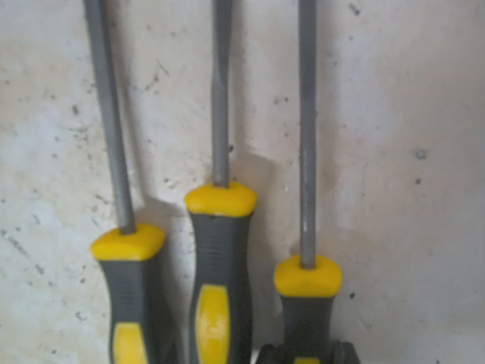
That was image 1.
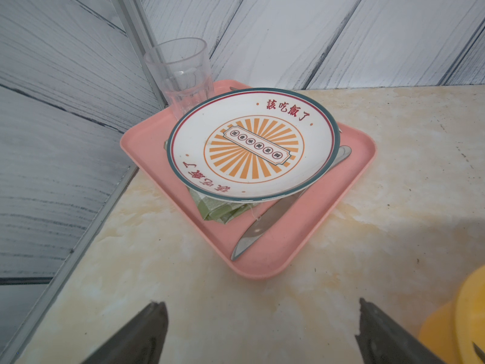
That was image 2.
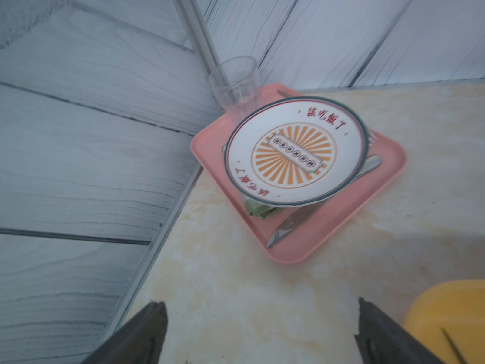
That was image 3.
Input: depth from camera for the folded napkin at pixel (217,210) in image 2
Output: 19.0 cm, roughly.
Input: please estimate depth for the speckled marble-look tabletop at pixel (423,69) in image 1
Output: About 6.3 cm.
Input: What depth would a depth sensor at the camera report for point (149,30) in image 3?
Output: About 35.5 cm from the camera.
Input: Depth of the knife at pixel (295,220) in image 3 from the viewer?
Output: It's about 24.8 cm away.
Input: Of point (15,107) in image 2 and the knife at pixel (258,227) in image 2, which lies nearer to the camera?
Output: That's the knife at pixel (258,227) in image 2.
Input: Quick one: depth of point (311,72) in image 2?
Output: Approximately 36.5 cm.
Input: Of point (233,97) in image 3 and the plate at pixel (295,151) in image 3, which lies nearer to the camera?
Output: The plate at pixel (295,151) in image 3 is closest.
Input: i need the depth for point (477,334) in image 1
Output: Somewhere near 7.9 cm.
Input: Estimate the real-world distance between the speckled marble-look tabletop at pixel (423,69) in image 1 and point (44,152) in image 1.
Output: Straight line: 10.0 cm.
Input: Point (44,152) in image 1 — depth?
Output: Estimated at 9.7 cm.
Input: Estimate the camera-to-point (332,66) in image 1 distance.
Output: 6.9 cm, roughly.
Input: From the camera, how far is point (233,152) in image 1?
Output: Looks like 8.2 cm.
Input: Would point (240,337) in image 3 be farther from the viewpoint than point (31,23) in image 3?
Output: Nope.
